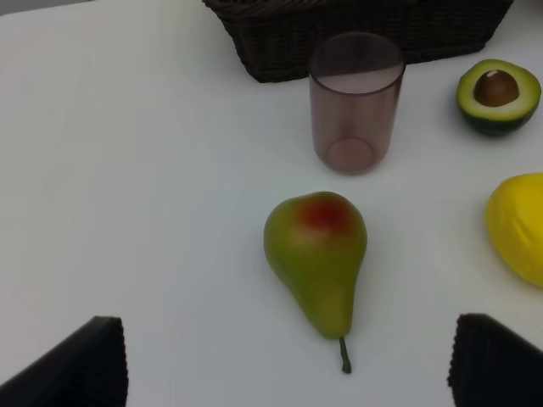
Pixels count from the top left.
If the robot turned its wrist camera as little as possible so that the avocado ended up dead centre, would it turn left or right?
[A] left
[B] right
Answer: B
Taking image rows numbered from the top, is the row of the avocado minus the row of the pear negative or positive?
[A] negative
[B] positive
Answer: A
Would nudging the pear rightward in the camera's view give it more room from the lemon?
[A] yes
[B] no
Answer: B
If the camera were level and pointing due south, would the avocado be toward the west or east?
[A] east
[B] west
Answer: B
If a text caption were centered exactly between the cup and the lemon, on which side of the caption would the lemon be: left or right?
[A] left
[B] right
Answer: B
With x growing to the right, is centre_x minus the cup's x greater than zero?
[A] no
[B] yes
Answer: A
